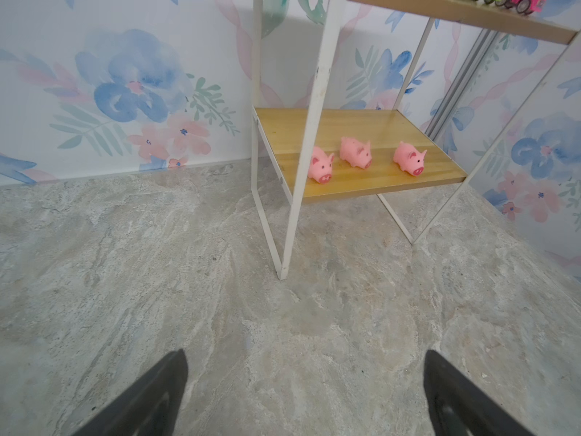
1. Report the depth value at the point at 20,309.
approx. 31.5 centimetres
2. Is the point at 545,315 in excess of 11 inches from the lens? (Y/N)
Y
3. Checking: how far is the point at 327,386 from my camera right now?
approx. 30.3 centimetres
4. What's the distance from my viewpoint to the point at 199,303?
approx. 34.8 centimetres
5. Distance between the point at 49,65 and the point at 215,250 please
approx. 33.9 centimetres
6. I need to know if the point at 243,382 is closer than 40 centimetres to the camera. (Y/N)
Y
